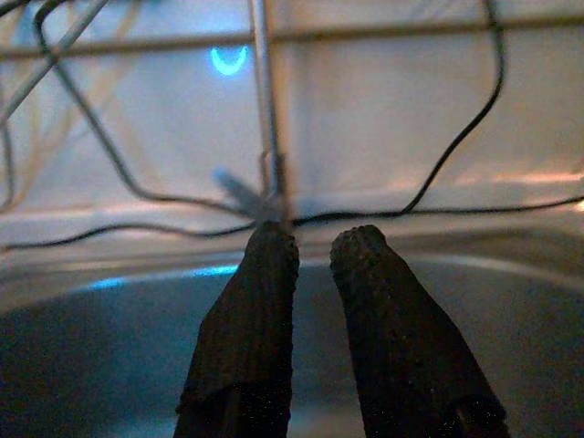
1. Which one's further back, the spot at pixel <117, 19> or the spot at pixel <9, 338>?
the spot at pixel <117, 19>
2. Which one's further back, the spot at pixel <182, 16> or the spot at pixel <12, 250>?
the spot at pixel <12, 250>
3. Give the depth of the spot at pixel <170, 86> relative to the camera. Measure in mm. Roughly is fine.
366 millimetres
